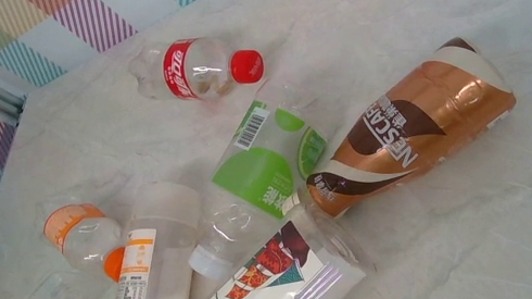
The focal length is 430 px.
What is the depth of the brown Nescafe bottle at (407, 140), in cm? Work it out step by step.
Physical span ≈ 5.5 cm
Edge pixels: (375, 101), (431, 169)
Span in pixels = sqrt((431 - 375)^2 + (169 - 101)^2) = 88 px
Distance from the camera = focal length * physical span / span in pixels = 430 * 5.5 / 88 = 26.9 cm
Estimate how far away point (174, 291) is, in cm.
33.8
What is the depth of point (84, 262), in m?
0.397
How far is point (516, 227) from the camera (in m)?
0.252
